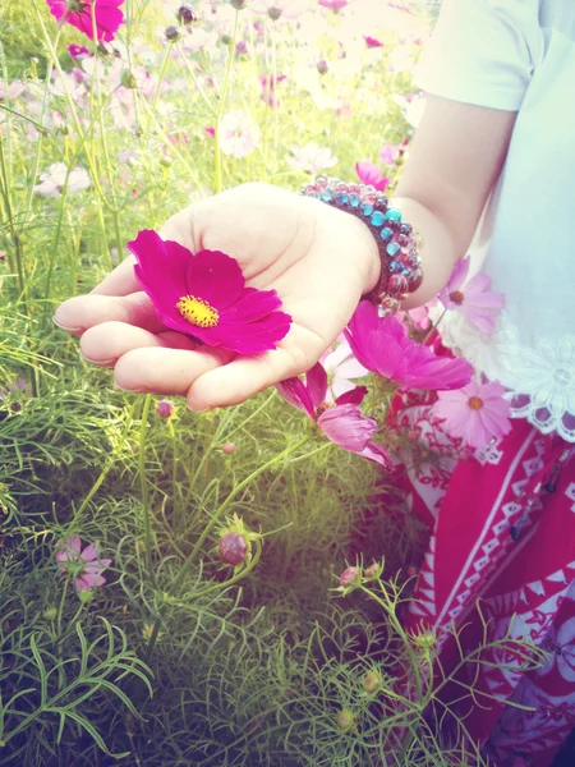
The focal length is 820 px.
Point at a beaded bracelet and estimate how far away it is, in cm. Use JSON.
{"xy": [385, 235], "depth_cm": 43.8}
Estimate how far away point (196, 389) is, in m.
0.31
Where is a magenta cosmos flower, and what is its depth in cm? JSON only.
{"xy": [207, 295], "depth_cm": 37.0}
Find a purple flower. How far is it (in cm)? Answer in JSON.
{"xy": [401, 353], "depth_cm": 36.9}
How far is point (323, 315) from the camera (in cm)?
37.2
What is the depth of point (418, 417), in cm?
54.5
